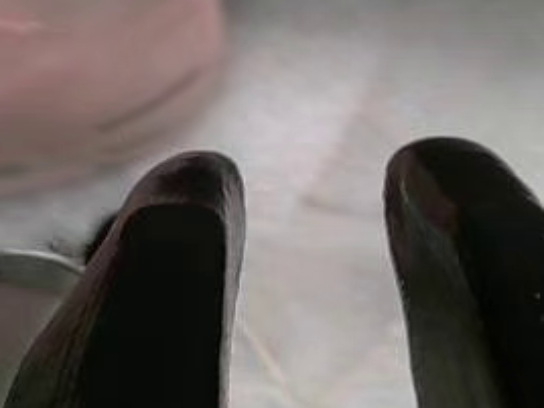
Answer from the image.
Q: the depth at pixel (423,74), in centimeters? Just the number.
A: 64.9
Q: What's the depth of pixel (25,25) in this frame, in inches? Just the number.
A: 14.3
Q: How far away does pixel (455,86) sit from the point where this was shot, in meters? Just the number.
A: 0.651
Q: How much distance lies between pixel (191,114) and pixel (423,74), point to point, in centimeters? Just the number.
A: 20.9
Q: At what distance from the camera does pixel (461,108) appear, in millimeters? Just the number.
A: 653
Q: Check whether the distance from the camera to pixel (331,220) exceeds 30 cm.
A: yes
